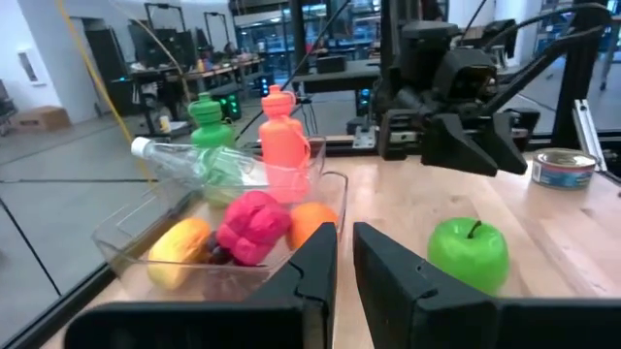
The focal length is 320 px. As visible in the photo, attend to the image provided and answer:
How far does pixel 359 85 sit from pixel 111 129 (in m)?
5.524

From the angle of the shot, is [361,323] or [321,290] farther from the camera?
[361,323]

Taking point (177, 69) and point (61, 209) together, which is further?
point (177, 69)

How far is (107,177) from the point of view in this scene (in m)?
3.358

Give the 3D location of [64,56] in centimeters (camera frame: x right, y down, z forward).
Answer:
(-425.4, -207.4, 531.9)

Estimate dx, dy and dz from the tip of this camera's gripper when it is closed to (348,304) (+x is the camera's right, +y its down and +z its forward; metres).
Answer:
(0.029, 0.120, 0.232)

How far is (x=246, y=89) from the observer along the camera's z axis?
526.5 centimetres

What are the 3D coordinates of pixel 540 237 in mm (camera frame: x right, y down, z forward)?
(302, 79, 412)

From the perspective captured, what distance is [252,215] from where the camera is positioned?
33.0 centimetres

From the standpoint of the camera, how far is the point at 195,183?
19.36 inches

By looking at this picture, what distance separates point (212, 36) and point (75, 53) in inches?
101.47

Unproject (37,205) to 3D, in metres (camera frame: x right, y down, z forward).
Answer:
(-2.579, 0.256, 2.907)

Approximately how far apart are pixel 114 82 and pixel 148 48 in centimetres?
85.3

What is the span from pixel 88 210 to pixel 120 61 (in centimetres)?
311.9

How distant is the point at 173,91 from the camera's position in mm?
4652

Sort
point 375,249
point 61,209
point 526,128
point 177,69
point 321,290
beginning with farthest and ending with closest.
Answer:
point 177,69, point 61,209, point 526,128, point 375,249, point 321,290

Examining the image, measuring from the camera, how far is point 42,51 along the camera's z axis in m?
5.091

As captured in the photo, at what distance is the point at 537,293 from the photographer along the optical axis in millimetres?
329

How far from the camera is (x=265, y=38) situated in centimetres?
513.9

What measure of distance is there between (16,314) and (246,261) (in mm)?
2036

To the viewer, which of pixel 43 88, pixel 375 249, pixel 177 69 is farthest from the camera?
pixel 43 88

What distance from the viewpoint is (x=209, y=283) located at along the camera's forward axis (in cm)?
30.9

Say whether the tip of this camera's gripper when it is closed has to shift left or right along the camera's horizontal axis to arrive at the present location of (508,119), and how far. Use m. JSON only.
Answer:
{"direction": "right", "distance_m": 0.205}

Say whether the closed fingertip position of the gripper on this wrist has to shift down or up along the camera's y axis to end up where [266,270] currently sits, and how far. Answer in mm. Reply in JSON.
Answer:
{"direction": "down", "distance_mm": 68}

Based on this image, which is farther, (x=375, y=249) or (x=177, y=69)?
(x=177, y=69)

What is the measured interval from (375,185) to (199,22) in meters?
5.329

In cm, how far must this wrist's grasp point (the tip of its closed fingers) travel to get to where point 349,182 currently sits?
52.8
